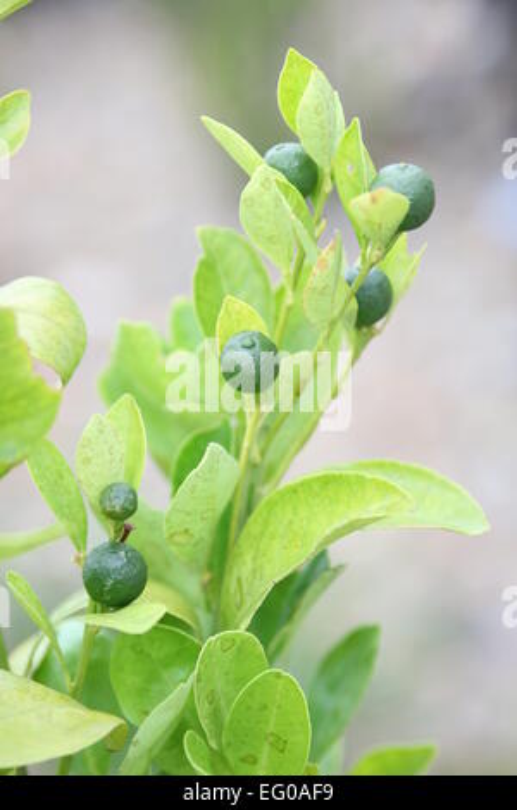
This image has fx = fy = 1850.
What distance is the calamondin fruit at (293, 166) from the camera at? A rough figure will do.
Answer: The camera sees the calamondin fruit at (293, 166) at a depth of 55 cm.
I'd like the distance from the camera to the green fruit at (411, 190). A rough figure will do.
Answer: The green fruit at (411, 190) is at a depth of 53 cm.
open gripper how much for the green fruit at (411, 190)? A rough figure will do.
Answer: The width of the green fruit at (411, 190) is 2 cm.
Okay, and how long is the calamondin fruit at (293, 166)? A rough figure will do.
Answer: The real-world length of the calamondin fruit at (293, 166) comes to approximately 2 cm.
